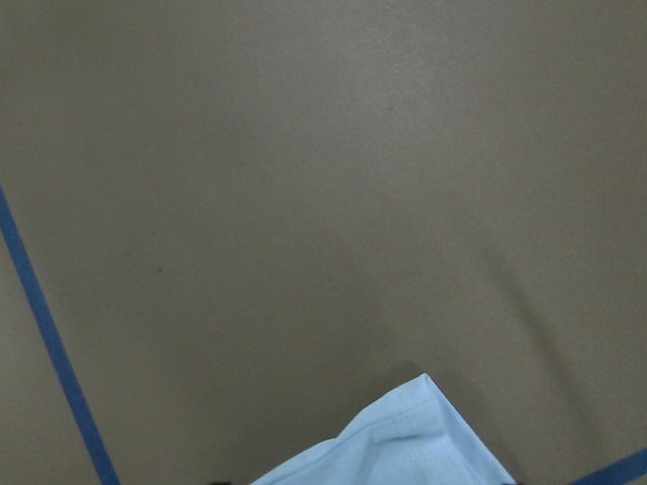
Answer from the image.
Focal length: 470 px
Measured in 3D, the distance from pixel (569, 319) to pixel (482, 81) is 12 centimeters.
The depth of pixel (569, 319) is 22 centimeters.
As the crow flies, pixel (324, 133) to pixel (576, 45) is 13 centimeters.
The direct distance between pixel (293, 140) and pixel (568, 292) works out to 15 centimeters.
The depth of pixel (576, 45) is 23 centimeters.
